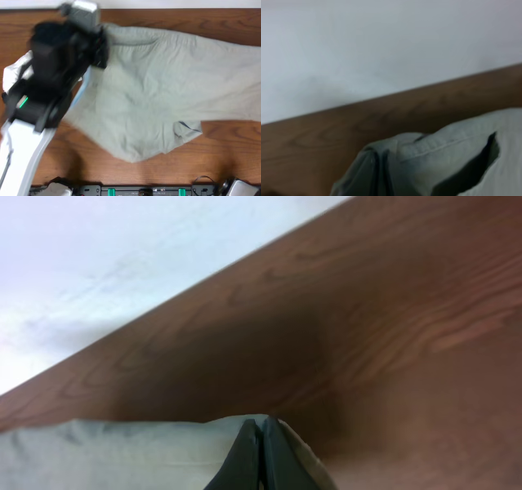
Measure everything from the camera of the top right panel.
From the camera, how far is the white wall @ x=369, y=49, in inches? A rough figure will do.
About 20 inches
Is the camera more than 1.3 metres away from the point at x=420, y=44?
No
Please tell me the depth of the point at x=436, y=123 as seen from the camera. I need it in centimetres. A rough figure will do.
About 61 centimetres
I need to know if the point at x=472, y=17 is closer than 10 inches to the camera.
No
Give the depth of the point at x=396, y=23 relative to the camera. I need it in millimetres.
About 477 millimetres
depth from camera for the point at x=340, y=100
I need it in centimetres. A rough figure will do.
About 61 centimetres
